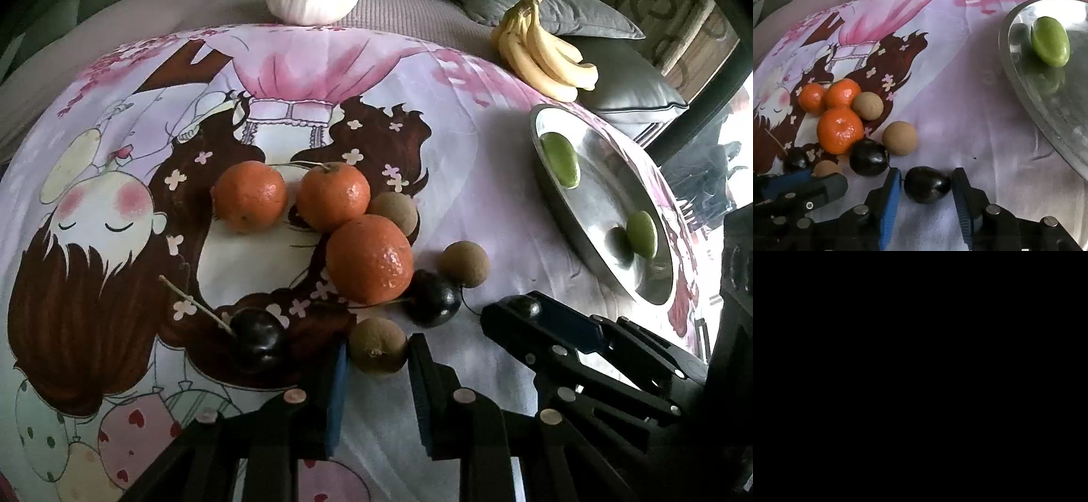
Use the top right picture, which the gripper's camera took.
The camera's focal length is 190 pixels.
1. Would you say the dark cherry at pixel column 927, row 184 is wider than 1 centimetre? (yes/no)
yes
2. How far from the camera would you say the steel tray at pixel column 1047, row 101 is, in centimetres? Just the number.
13.1
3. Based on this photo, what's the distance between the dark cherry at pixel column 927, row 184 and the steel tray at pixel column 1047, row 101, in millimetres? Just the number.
111
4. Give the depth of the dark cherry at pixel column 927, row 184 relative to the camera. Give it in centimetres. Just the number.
11.6
